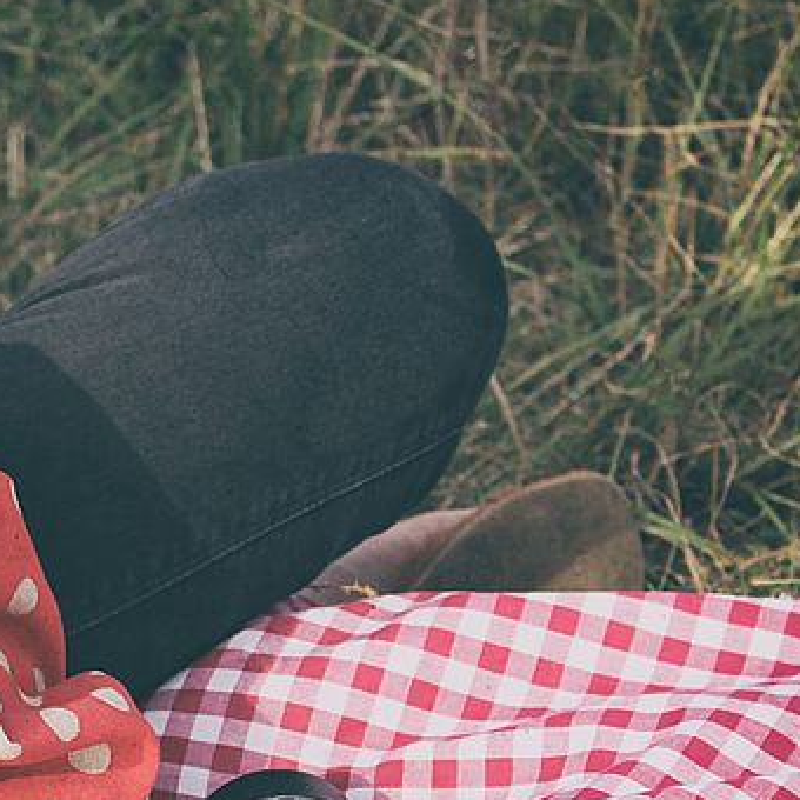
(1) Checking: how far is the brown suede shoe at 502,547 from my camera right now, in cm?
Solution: Around 105.8cm.
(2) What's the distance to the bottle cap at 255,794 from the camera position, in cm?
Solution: 82.1cm.
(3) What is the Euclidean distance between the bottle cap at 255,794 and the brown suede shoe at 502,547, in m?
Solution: I'd say 0.282m.
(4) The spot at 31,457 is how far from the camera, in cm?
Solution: The depth is 86.7cm.
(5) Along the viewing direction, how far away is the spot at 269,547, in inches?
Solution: 35.7in.
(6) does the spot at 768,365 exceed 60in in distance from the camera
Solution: no
